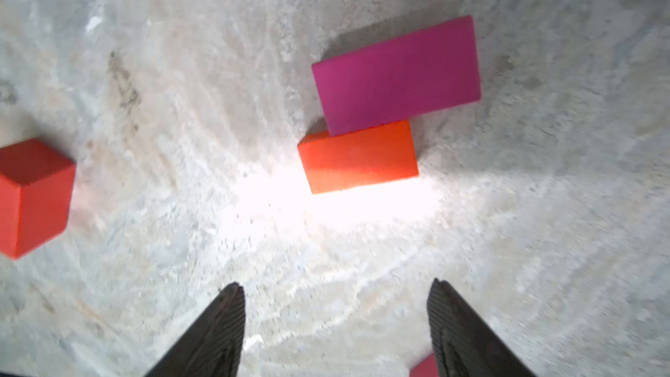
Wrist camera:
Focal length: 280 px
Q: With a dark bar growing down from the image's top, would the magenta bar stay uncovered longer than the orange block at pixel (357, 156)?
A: No.
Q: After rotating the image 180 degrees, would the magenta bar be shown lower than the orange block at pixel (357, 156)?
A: Yes.
